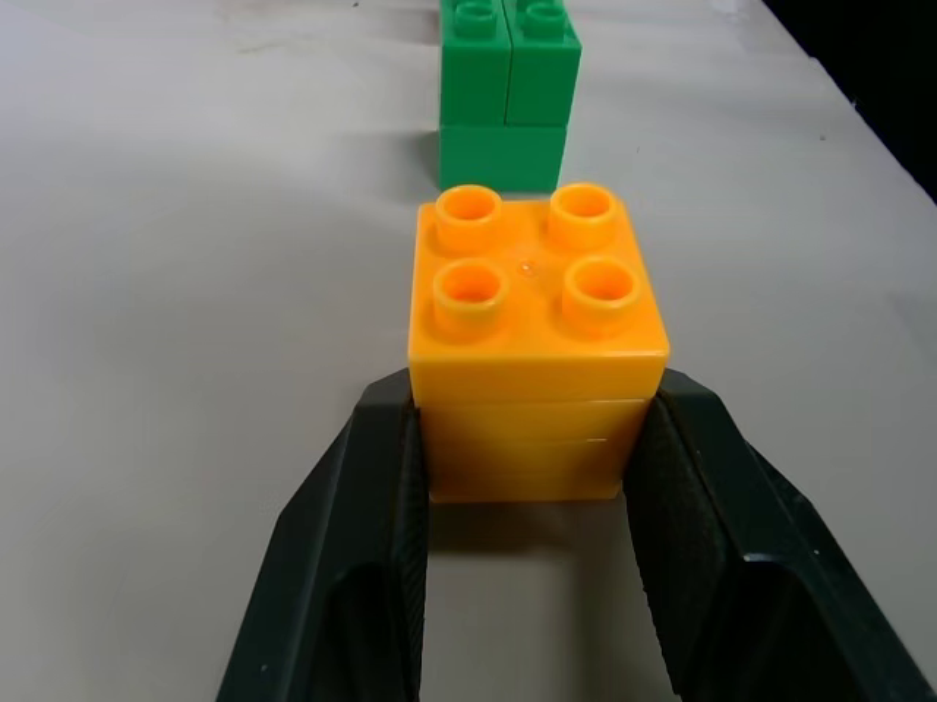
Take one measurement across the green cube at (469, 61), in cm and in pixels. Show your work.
Actual size ≈ 1.4 cm
Edges: (442, 61), (510, 62)
Size in pixels = √((510 - 442)² + (62 - 61)²) = 68 px
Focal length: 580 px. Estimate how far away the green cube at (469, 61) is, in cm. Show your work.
Distance from the camera = focal length · actual size / size in pixels = 580 · 1.4 / 68 = 11.9 cm
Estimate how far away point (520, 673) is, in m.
0.075
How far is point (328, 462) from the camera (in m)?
0.074
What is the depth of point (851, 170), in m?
0.166
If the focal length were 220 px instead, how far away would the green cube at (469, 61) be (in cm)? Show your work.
Distance from the camera = focal length · actual size / size in pixels = 220 · 1.4 / 68 = 4.5 cm
